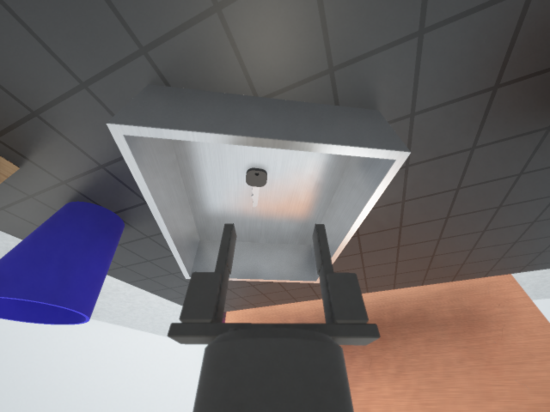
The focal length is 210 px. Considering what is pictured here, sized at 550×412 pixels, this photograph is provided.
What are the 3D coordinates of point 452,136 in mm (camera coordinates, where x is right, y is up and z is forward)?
(153, 60, 180)

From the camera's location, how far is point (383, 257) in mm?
346

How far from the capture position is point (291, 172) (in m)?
0.205

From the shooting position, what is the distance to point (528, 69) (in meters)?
0.143

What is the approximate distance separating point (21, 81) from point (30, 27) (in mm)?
43

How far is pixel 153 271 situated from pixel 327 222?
324 millimetres

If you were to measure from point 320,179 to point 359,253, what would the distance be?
183 mm

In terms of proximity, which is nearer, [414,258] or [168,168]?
[168,168]

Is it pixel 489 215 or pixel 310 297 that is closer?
pixel 489 215

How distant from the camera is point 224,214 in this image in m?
0.251

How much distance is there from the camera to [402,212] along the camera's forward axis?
257 millimetres

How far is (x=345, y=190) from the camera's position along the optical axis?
0.201 meters

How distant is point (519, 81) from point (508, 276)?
582mm

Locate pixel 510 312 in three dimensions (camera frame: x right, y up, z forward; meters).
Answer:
(0.521, -0.235, 0.463)

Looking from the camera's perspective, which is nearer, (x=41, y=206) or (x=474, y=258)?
(x=41, y=206)

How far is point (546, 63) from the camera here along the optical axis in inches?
5.54

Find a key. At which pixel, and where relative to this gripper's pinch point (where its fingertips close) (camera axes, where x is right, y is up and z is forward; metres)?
(256, 182), offset (-0.018, 0.041, 0.060)

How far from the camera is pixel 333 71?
0.468 ft

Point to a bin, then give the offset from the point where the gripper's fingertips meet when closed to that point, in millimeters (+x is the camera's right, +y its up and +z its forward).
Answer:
(221, 190), offset (-57, 33, 74)

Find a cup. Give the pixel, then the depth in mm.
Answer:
(60,266), 187 mm
